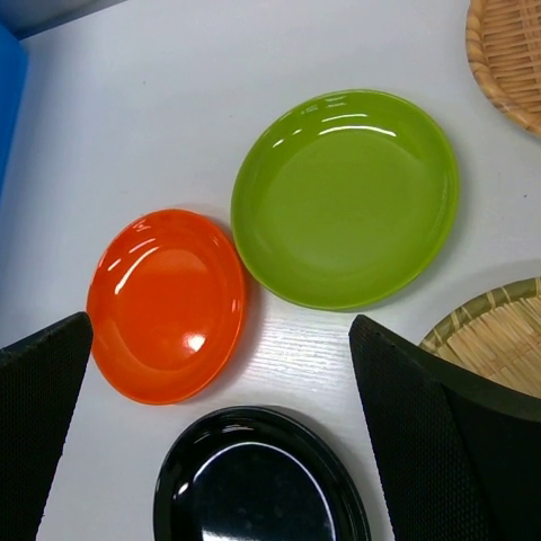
Does the black plate at [247, 476] lie on the left-hand or right-hand side of the gripper?
right
Distance of the green plate at [345, 196] from the gripper fingertips, in centimeters?
18.2
Please report the distance between the lens and the black plate at [247, 476]. Measure in centimeters.
29.0
